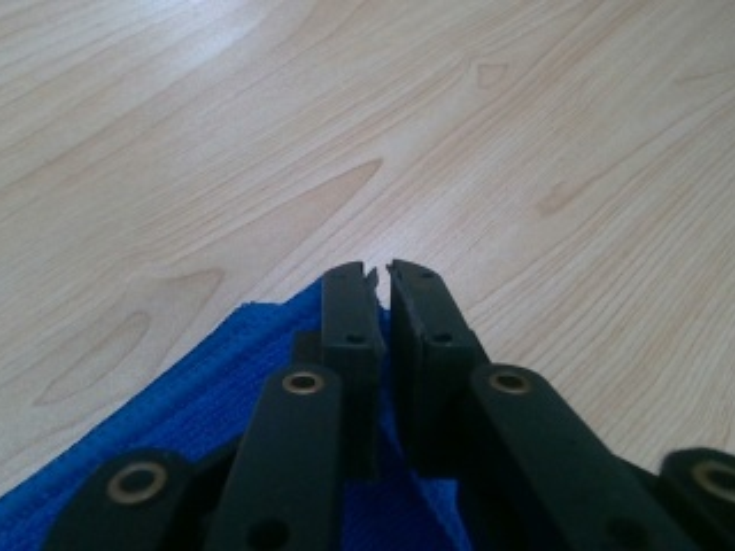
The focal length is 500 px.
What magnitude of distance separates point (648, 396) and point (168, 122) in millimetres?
187

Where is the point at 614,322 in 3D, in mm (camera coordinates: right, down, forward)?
(85, 16, 180)

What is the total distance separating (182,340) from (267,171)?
66 millimetres

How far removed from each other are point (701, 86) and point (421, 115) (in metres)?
0.149

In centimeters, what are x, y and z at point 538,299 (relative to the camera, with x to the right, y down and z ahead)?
(5.8, 0.8, 17.6)

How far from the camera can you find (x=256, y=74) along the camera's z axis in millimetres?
188

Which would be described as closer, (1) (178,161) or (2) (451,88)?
(1) (178,161)

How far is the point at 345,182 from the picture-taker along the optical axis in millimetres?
177

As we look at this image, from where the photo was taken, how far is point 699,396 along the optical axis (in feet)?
0.576

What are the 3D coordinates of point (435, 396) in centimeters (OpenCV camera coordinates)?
(1.0, 1.9, 8.0)

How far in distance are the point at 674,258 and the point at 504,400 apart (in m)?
0.163

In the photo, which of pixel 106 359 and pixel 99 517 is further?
pixel 106 359

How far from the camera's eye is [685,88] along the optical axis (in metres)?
0.246

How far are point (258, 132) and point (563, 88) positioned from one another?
13.7 cm

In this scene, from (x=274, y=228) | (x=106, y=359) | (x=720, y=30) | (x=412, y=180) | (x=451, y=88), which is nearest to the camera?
(x=106, y=359)

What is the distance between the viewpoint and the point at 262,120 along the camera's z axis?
0.180m

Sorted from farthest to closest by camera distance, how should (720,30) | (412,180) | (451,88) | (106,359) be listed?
(720,30), (451,88), (412,180), (106,359)

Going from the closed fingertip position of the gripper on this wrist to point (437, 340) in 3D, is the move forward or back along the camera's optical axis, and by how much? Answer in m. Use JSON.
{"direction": "back", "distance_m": 0.032}

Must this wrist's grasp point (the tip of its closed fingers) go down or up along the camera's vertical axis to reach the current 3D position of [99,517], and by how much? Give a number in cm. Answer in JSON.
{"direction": "down", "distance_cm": 1.9}

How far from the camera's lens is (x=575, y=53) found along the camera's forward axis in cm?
23.7

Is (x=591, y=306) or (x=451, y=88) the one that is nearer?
(x=591, y=306)

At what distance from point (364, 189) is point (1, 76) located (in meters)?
0.132

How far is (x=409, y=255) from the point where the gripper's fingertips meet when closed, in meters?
0.060

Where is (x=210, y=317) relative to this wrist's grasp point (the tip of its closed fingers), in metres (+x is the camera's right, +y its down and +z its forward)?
(-0.047, 0.005, 0.031)

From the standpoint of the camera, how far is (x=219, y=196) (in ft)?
0.534

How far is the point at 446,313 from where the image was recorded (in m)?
0.089

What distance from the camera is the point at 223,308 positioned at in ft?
0.484
